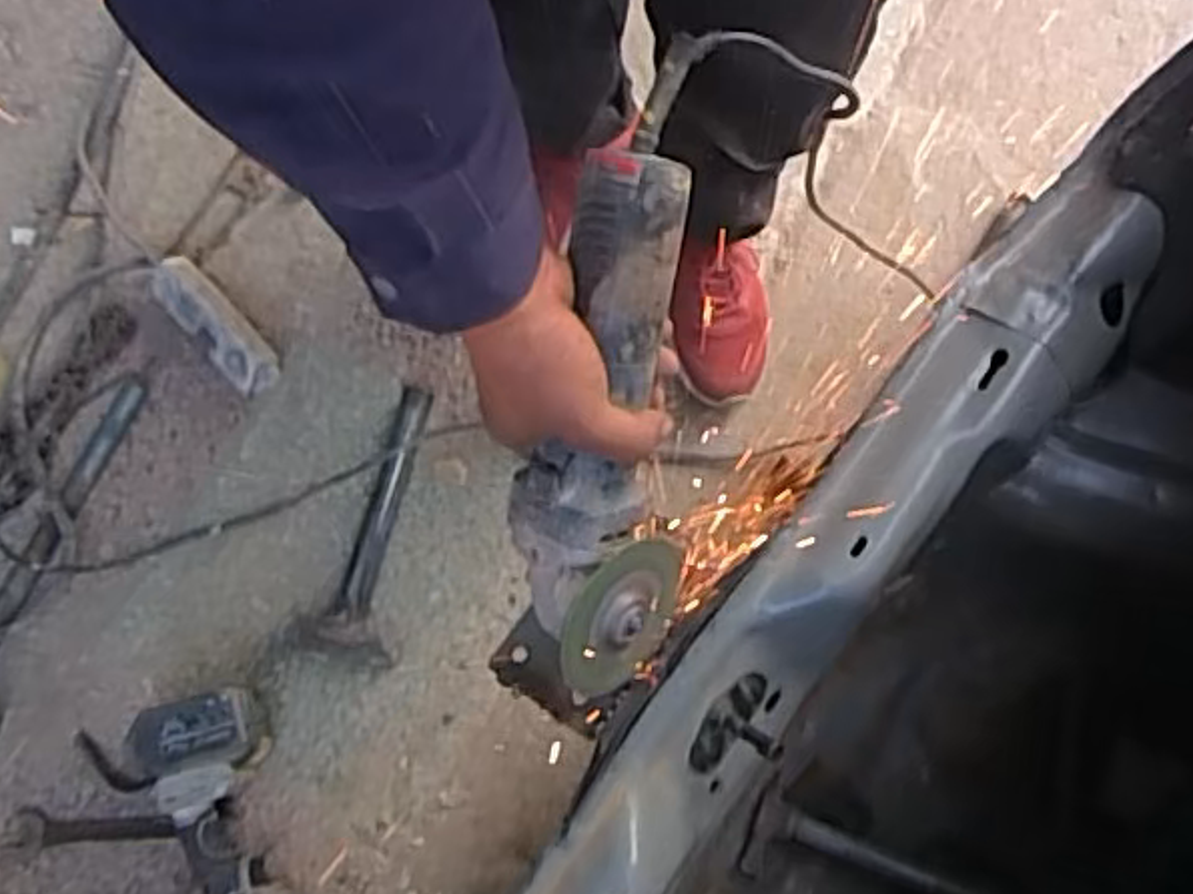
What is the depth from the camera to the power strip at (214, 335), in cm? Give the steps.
Opposite edges: (158, 261), (269, 387)
Actual size parallel to the image plane ~ 17.9 cm
Apparent size = sqrt((269 - 158)**2 + (387 - 261)**2) = 168 px
Focal length ~ 1130 px
Distance from the camera = focal length * actual size / apparent size = 1130 * 17.9 / 168 = 120.4 cm
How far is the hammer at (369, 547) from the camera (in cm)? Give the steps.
Opposite edges: (410, 383), (364, 667)
Actual size parallel to the image plane ~ 29.8 cm
Apparent size = sqrt((410 - 364)**2 + (667 - 383)**2) = 288 px
Distance from the camera = focal length * actual size / apparent size = 1130 * 29.8 / 288 = 116.9 cm
